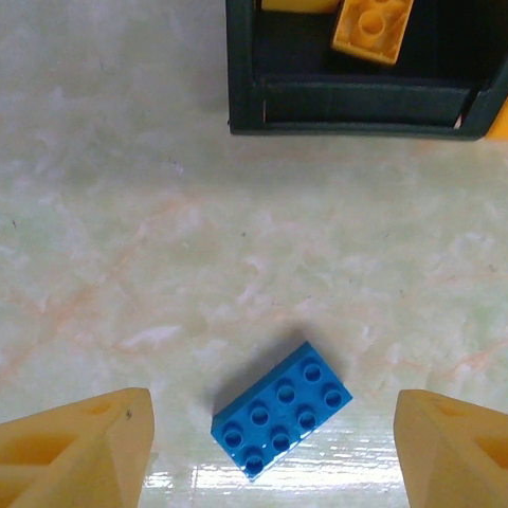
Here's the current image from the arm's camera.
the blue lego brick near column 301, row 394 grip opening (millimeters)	34
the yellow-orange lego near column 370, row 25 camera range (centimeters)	19.8
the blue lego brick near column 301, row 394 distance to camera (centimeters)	20.0
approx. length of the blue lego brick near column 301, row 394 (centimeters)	6.3
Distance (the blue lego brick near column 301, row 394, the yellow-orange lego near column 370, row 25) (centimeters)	18.0
